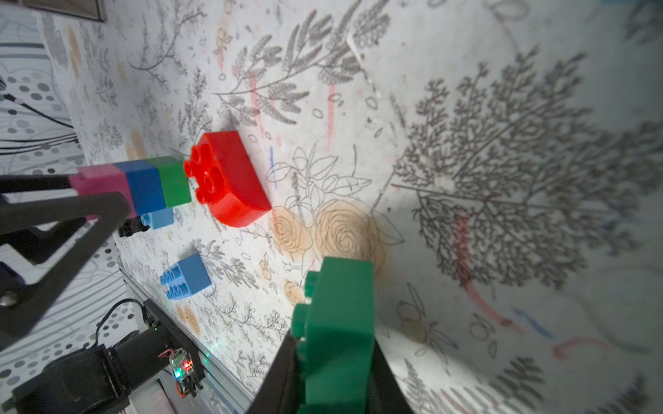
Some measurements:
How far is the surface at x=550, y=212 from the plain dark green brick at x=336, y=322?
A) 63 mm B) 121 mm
A
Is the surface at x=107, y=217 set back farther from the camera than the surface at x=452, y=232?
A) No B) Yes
B
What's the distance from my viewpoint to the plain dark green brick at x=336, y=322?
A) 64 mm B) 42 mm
A
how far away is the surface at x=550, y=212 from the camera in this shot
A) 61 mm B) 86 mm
A
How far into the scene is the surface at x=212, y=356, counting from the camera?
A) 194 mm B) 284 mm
B
